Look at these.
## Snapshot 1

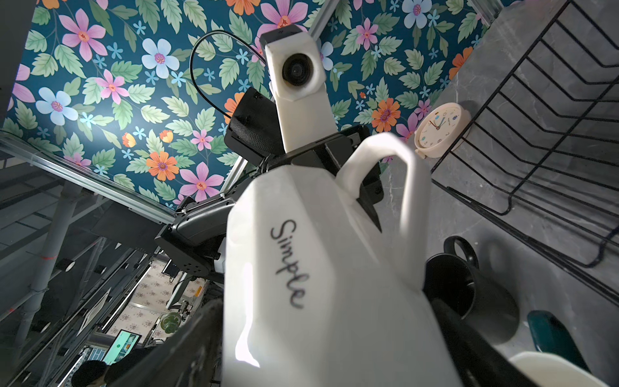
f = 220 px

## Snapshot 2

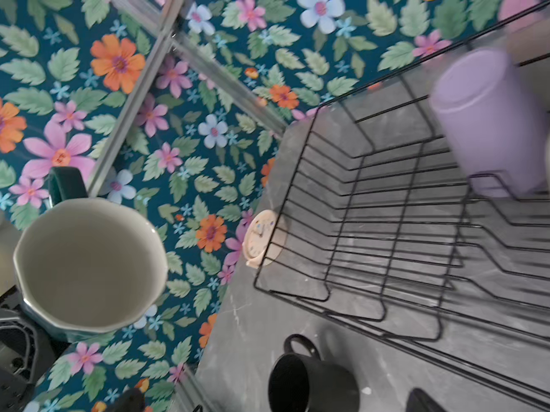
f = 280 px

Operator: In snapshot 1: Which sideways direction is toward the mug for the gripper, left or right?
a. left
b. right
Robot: b
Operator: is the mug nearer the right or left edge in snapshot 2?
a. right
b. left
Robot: b
